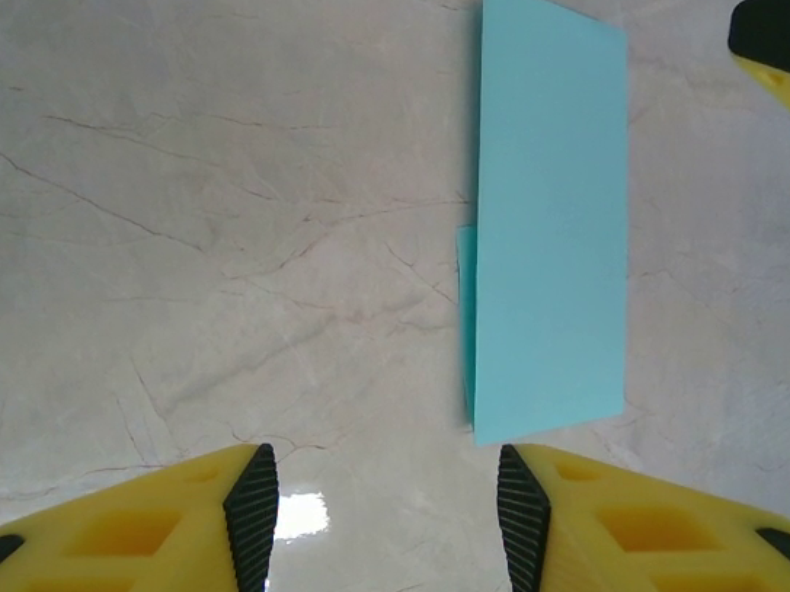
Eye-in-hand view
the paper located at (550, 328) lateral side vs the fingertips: Right.
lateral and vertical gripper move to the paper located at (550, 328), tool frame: Right by 82 millimetres, down by 81 millimetres.
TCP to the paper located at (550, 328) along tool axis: 167 millimetres.
